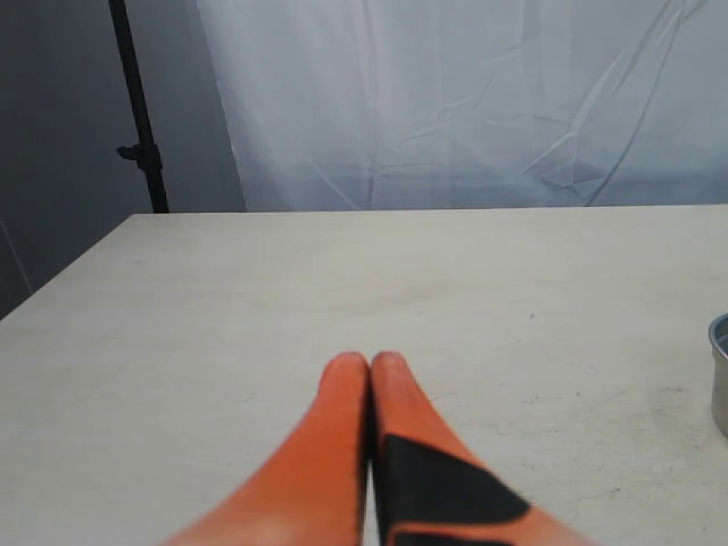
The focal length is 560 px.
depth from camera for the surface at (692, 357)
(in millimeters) 423
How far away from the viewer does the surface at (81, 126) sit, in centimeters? 111.0
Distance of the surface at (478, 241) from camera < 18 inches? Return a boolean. False
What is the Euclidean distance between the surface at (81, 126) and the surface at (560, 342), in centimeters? 101.9
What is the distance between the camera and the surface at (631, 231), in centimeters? 61.4
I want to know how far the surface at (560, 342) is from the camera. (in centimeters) 44.9
